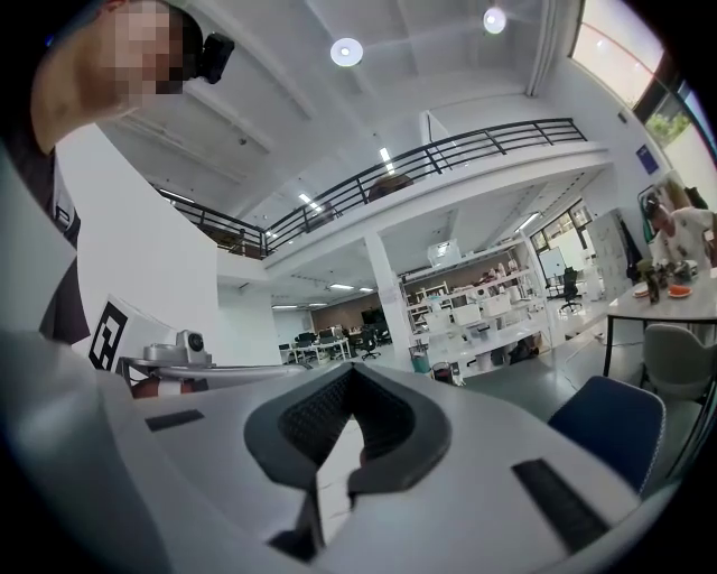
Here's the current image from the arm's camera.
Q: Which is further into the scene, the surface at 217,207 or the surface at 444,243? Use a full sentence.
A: Given the surface at 217,207 and the surface at 444,243, the farther one from the lens is the surface at 217,207.
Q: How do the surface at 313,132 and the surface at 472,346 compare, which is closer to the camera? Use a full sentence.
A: Of the surface at 472,346 and the surface at 313,132, the one nearer the lens is the surface at 472,346.
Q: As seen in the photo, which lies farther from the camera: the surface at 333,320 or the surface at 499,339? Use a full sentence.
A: Depth comparison of the surface at 333,320 and the surface at 499,339: the farther is the surface at 333,320.
